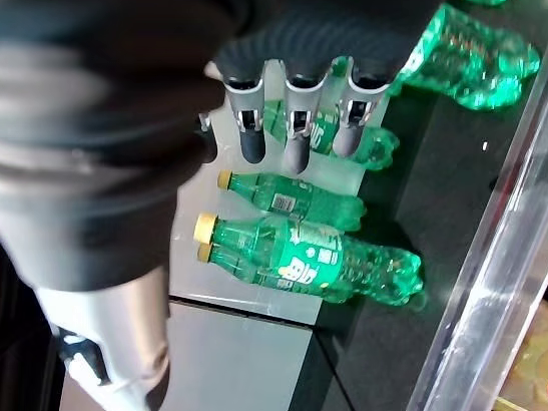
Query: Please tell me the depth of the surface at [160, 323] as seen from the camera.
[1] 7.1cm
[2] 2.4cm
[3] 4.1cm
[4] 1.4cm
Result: [1] 7.1cm
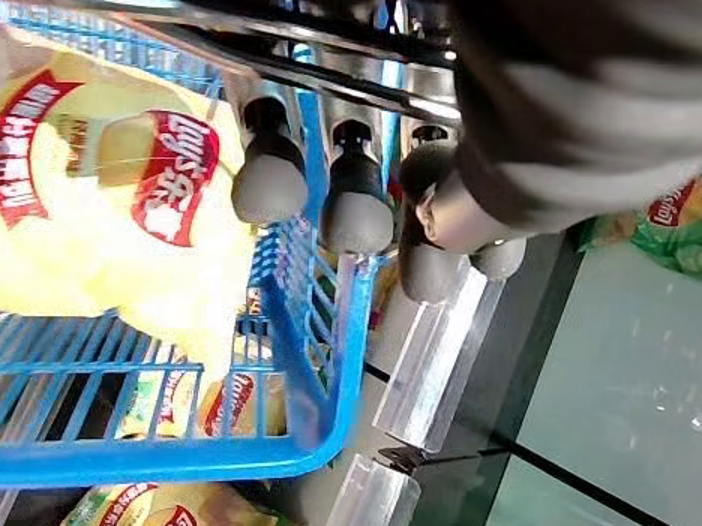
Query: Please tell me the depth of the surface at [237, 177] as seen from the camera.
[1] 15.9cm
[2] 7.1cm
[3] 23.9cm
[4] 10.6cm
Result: [4] 10.6cm
